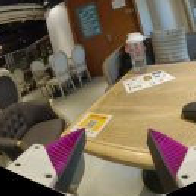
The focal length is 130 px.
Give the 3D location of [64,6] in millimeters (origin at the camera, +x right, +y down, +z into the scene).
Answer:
(-1040, -2495, 3010)

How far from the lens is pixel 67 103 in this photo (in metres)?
2.76

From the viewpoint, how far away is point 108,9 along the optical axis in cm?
266.0

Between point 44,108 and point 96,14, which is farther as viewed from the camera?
point 96,14

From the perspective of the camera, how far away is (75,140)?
5.01 inches

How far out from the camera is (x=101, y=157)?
1.016 feet

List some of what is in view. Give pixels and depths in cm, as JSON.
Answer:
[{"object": "yellow card", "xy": [93, 123], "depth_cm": 41.7}, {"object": "printed sheet", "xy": [146, 81], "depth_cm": 57.9}, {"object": "person", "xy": [125, 61], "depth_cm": 143.7}, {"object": "round wooden table", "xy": [143, 119], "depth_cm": 35.3}]

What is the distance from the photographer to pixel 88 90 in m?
3.12

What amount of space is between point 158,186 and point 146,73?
80.4 centimetres

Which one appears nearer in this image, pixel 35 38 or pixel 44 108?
pixel 44 108

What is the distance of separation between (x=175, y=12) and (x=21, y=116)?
3020mm

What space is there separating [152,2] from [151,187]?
2949 millimetres

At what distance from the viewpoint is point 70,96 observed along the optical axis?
314.8cm

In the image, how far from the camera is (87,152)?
0.34 m

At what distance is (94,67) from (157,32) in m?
2.55

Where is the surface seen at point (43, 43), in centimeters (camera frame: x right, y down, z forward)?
(-249.4, -230.9, 516.9)

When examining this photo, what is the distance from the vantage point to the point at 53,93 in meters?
3.57
